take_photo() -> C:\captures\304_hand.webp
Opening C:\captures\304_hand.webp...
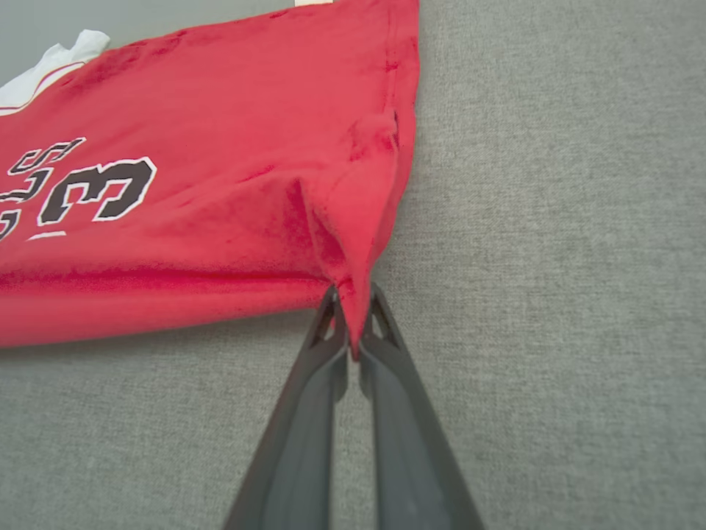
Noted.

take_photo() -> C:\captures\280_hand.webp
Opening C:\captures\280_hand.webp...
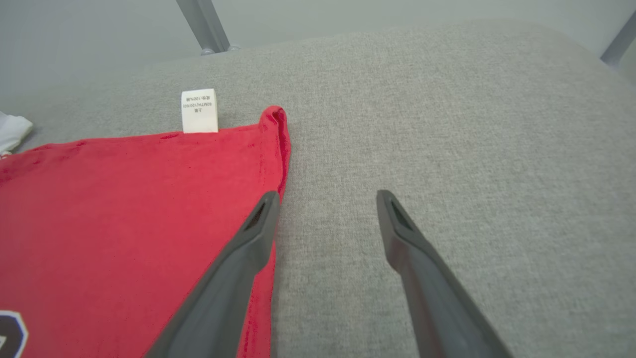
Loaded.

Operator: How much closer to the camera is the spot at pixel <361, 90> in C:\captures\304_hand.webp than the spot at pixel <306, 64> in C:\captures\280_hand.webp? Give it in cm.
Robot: 6.3 cm
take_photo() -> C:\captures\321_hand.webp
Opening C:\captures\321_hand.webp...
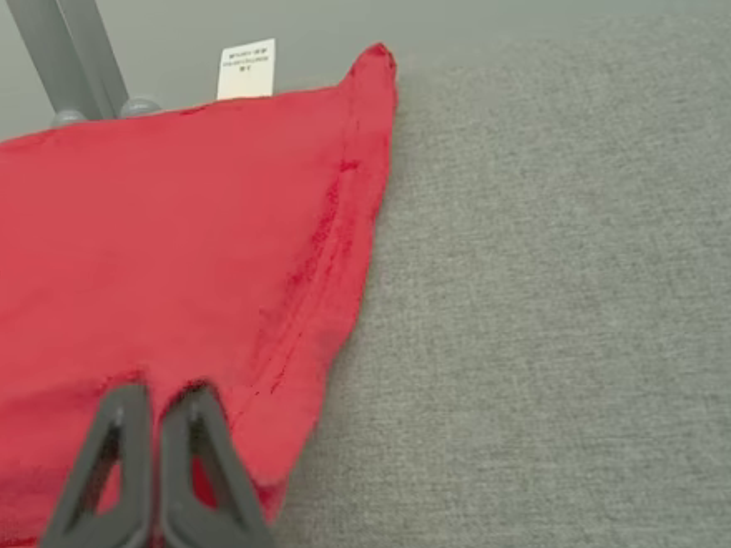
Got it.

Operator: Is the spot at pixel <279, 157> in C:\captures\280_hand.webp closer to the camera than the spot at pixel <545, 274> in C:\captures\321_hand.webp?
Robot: yes
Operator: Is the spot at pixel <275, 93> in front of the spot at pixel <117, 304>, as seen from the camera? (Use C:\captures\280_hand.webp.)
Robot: no
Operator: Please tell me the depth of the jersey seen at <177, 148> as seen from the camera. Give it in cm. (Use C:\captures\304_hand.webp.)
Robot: approximately 19.3 cm
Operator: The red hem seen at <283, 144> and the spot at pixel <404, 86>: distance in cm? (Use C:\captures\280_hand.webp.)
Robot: approximately 11.6 cm
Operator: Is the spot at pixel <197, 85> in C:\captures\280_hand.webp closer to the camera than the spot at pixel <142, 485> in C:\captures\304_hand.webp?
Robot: no
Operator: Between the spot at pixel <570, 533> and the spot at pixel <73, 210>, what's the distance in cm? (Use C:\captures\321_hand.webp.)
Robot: approximately 21.9 cm
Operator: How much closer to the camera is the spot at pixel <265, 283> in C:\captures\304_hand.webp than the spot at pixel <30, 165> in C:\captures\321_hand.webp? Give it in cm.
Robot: 23.2 cm
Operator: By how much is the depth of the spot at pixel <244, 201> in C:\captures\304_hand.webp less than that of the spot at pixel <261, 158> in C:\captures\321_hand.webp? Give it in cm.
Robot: 18.5 cm
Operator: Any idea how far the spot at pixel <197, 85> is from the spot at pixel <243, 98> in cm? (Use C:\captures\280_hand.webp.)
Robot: approximately 6.7 cm
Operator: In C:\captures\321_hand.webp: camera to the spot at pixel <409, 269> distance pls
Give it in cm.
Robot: approximately 27.6 cm
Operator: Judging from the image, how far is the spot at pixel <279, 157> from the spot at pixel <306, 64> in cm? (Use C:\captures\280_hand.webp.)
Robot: approximately 13.2 cm
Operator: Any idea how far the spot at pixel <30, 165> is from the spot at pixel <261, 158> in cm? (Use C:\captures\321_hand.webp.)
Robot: approximately 12.5 cm
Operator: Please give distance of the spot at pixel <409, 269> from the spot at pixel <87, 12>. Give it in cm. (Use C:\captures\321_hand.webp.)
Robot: approximately 50.9 cm
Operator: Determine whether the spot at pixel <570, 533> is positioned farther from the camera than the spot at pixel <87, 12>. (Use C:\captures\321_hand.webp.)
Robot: no
